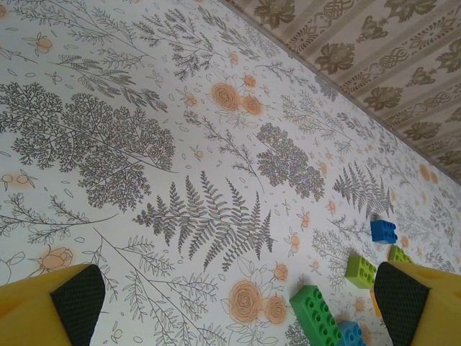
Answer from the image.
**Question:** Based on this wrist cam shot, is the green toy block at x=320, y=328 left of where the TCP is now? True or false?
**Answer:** false

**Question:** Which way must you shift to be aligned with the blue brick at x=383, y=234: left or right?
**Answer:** right

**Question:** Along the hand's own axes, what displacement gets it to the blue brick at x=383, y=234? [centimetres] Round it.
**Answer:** right by 22, down by 19 and forward by 27

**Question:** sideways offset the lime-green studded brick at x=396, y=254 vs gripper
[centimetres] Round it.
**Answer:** right by 25

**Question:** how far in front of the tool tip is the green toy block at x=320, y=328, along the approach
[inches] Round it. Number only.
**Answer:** 5

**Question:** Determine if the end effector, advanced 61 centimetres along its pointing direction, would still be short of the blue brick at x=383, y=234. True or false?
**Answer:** false

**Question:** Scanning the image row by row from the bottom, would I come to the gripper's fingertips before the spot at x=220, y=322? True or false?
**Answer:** false

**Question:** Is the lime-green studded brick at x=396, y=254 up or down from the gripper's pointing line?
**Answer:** down

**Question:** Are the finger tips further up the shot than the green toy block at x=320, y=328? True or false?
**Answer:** true

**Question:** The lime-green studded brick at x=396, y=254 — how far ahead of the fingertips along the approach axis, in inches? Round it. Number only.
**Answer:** 11

